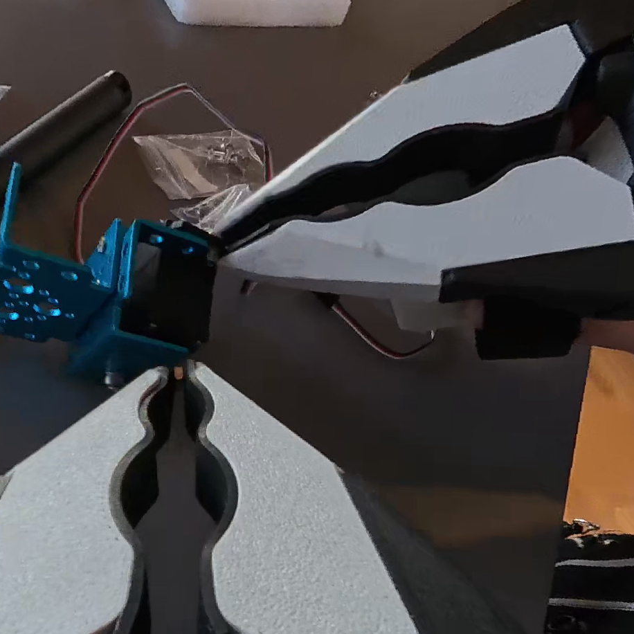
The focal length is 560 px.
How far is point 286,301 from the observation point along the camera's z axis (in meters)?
0.243

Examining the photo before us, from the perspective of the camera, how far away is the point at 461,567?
199 mm

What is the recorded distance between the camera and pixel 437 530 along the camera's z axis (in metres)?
0.204

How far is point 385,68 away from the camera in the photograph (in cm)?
39.9

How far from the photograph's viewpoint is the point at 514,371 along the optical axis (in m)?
0.274

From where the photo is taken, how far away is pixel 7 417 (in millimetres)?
160

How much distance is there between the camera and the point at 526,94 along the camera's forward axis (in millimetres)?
171

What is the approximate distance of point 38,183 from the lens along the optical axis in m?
0.225
